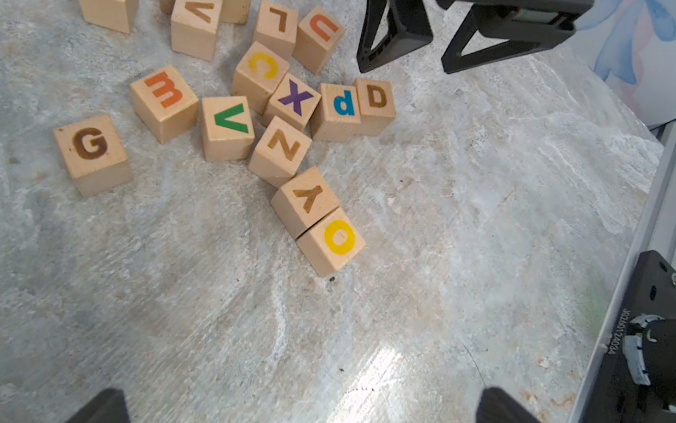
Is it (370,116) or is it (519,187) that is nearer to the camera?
(370,116)

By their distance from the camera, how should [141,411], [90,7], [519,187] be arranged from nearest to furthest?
1. [141,411]
2. [90,7]
3. [519,187]

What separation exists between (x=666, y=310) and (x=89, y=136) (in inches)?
19.26

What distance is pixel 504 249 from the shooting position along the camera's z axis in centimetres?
32.9

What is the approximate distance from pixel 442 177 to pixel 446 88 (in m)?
0.091

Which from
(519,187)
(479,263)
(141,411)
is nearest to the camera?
(141,411)

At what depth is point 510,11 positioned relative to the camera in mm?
201

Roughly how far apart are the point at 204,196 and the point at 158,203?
2.9 centimetres

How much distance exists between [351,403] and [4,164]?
0.817 feet

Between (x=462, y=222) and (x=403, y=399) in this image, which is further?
(x=462, y=222)

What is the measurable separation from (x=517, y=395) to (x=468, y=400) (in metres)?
0.045

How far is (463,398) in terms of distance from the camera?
0.900 ft

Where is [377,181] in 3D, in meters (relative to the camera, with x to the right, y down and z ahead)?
(0.030, -0.023, 0.297)

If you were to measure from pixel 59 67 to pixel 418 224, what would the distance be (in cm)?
27.6

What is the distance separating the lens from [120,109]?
0.756ft

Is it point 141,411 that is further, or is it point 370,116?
point 370,116

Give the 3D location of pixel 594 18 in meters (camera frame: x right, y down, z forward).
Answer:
(0.313, -0.224, 0.473)

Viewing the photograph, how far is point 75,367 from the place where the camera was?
18.7 cm

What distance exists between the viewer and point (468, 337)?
290 millimetres

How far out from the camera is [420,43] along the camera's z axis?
0.205 metres

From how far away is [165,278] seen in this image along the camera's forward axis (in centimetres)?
21.5

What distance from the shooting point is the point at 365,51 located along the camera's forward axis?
0.255m

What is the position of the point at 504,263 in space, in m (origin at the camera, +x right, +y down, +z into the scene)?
(0.138, 0.040, 0.324)
